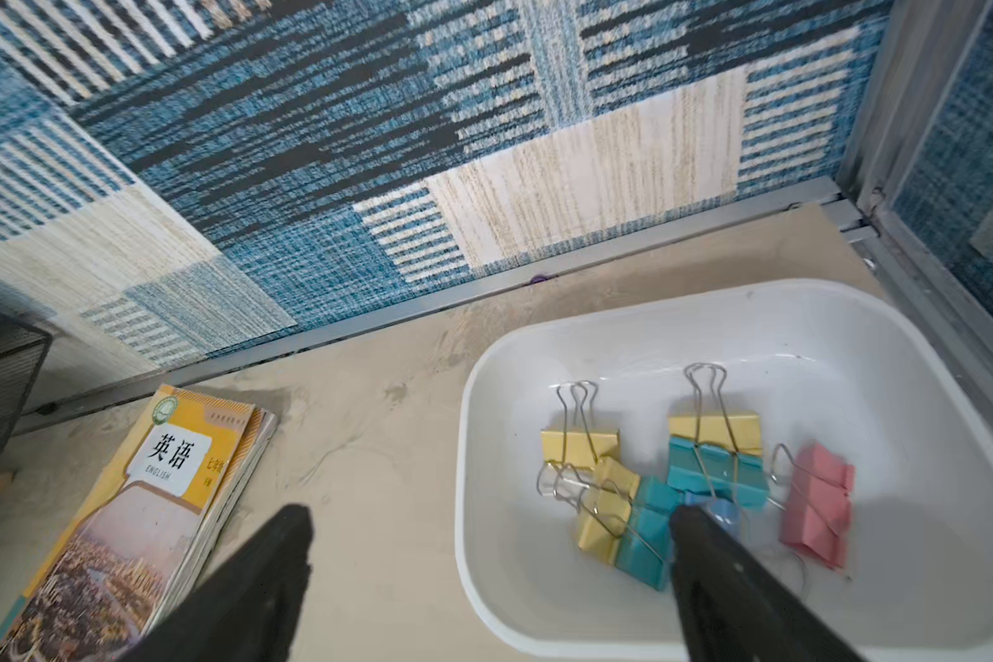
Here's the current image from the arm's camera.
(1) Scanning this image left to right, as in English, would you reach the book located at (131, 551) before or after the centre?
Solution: Before.
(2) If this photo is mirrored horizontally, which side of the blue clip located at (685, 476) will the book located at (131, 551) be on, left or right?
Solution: Right.
